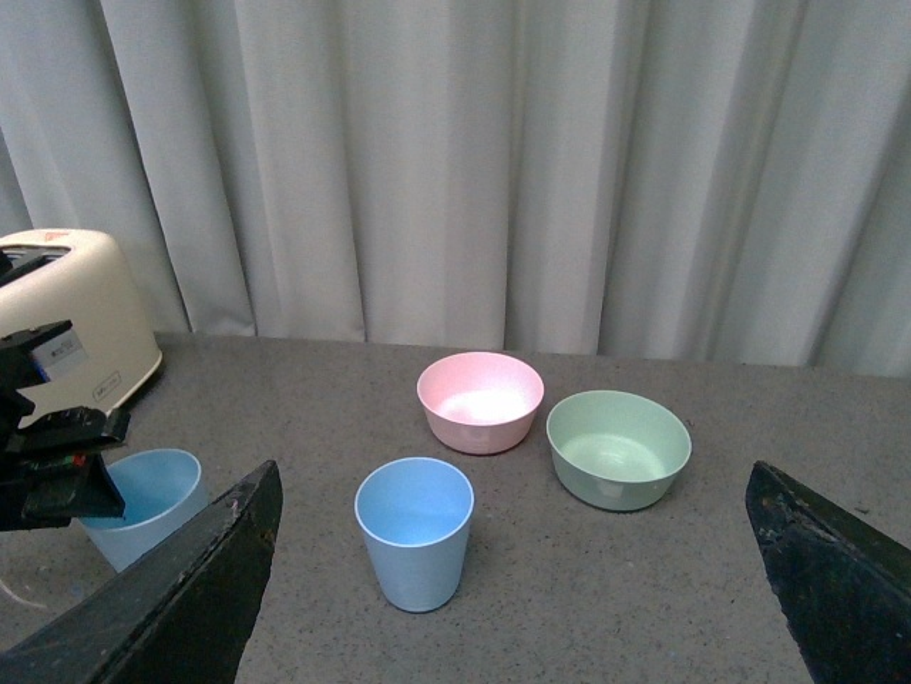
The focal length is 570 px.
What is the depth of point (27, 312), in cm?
47.4
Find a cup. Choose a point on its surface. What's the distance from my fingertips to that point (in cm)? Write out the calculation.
Where the fingertips would meet: pixel (500, 476), depth ≈ 10.0 cm
Cup: pixel (416, 502), depth ≈ 41.0 cm
Forward = object depth - fingertip depth = 41.0 - 10.0 = 31.0 cm
Right of the fingertips ≈ -3.7 cm
Down from the fingertips ≈ 8.8 cm
Distance = √(forward² + right² + down²) = √(31.0² + (-3.7)² + 8.8²) = 32.4 cm
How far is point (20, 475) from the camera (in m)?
0.31
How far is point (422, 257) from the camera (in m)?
0.64
